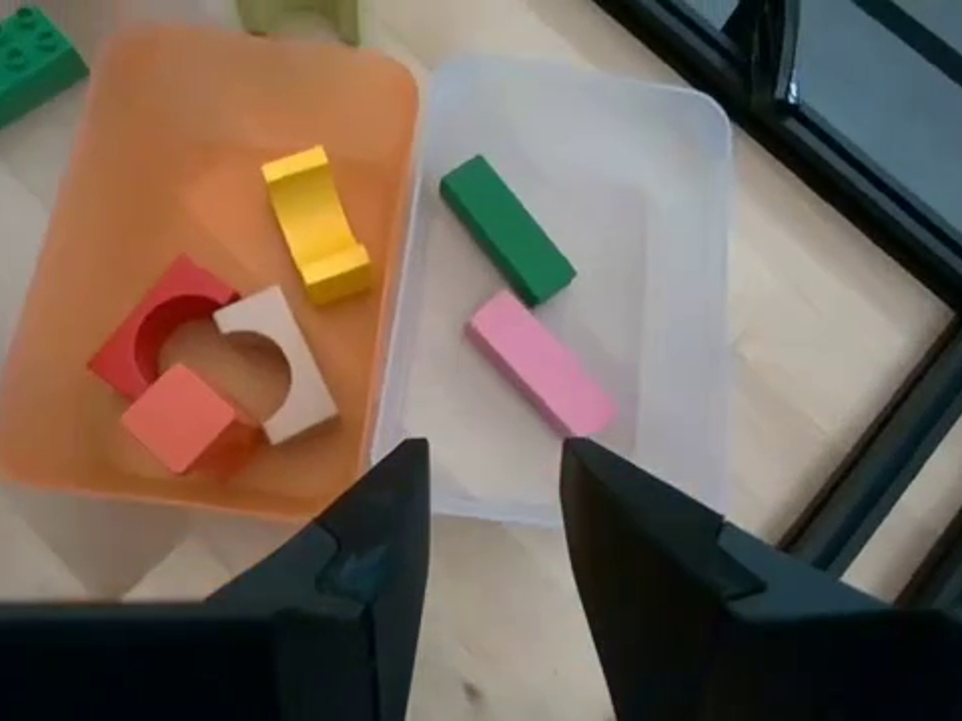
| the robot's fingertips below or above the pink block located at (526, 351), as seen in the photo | Below |
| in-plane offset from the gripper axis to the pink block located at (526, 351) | Right by 2.6 cm; down by 4.5 cm |
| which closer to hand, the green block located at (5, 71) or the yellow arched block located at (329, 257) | The yellow arched block |
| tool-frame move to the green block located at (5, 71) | Left by 21.8 cm; up by 7.7 cm; forward by 23.5 cm |
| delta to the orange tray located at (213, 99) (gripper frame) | Left by 11.8 cm; up by 6.3 cm; forward by 22.7 cm |
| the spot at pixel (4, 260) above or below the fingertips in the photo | Above |
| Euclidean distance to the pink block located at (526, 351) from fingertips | 19.0 cm |
